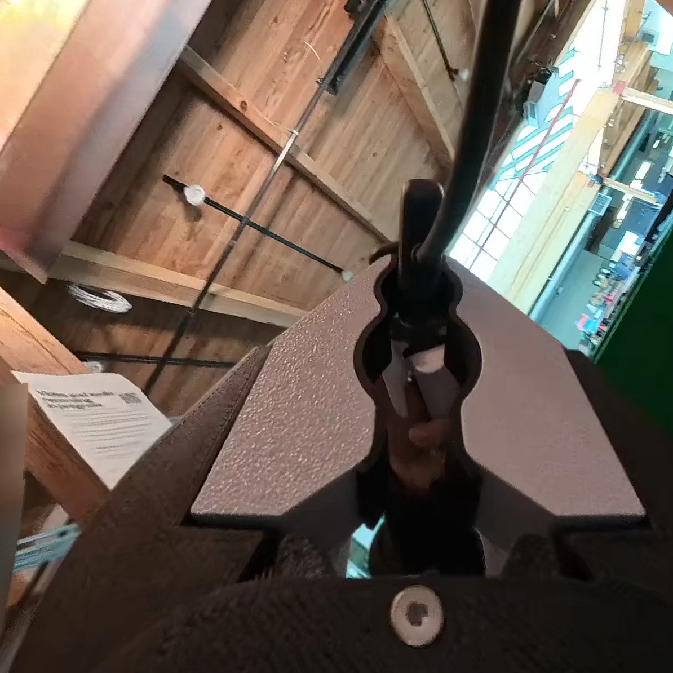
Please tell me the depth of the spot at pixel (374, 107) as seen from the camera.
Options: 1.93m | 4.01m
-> 4.01m
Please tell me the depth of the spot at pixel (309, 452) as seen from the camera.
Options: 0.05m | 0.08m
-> 0.08m
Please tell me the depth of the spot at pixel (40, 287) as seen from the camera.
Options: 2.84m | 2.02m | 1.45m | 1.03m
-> 2.84m
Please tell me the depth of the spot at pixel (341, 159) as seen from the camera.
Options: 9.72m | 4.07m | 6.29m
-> 4.07m
